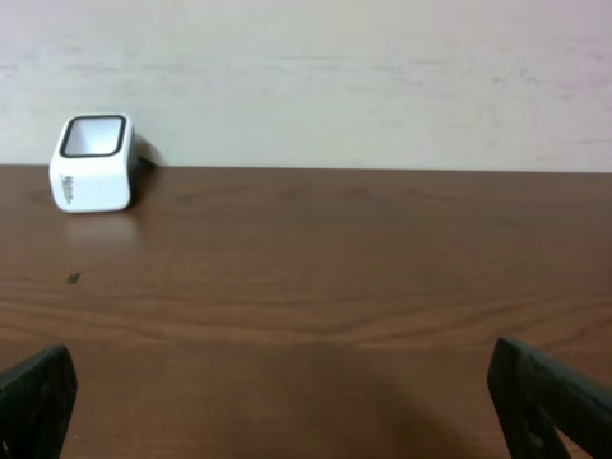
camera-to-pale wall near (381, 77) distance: 55.5 cm
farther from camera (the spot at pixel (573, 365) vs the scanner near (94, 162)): The scanner near (94, 162)
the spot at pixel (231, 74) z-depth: 54.4 cm
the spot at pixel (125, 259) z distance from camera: 40.1 cm
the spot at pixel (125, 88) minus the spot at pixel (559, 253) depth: 10.3 cm
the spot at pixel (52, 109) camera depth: 55.5 cm
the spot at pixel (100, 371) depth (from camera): 28.5 cm
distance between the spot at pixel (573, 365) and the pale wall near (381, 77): 39.6 cm
